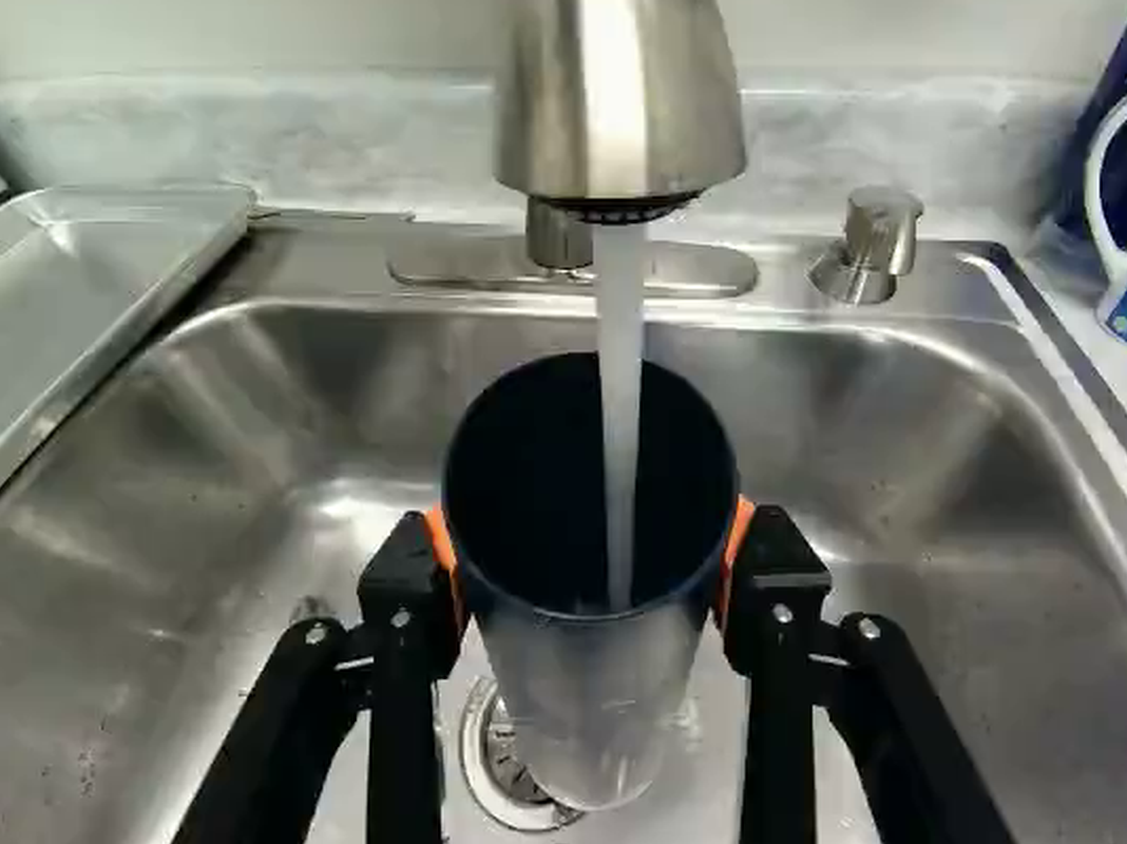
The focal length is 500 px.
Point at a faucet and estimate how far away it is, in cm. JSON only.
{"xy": [617, 81], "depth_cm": 9.0}
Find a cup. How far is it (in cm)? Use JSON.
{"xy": [541, 406], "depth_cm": 15.2}
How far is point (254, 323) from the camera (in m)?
0.354
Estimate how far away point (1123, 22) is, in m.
0.301
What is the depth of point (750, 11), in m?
0.326
